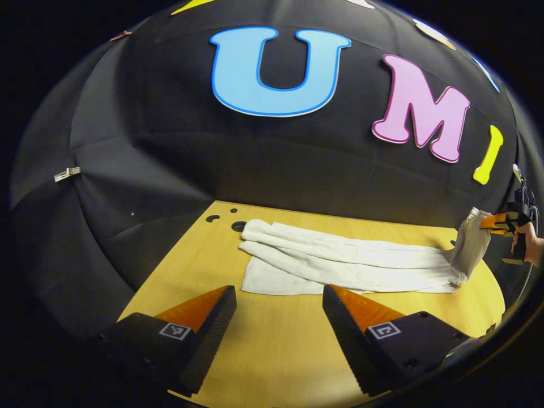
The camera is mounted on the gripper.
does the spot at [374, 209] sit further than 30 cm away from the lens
Yep.
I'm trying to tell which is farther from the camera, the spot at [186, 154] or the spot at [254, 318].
The spot at [186, 154].
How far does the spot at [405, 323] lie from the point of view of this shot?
5.7 cm.
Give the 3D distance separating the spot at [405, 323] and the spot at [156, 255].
74.2 cm.
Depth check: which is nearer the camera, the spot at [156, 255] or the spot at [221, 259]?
The spot at [221, 259].
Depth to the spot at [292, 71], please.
29.3 cm.
